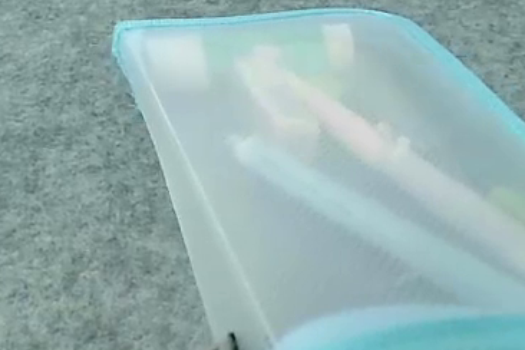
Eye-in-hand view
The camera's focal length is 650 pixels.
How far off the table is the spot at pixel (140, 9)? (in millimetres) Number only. 0
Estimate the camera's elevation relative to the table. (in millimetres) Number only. 192
